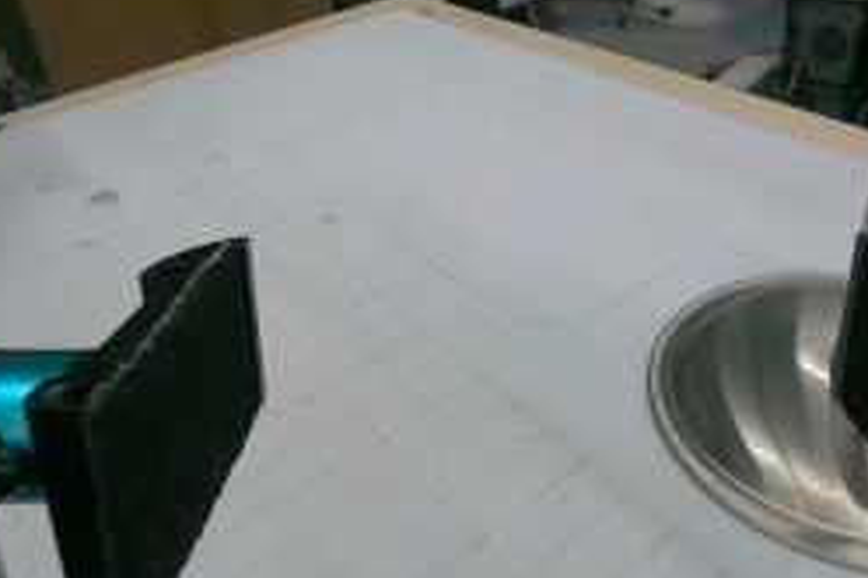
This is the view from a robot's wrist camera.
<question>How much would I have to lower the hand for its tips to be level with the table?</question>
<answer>14.1 cm</answer>
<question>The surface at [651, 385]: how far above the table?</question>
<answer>0.0 cm</answer>
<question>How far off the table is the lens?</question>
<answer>21.2 cm</answer>
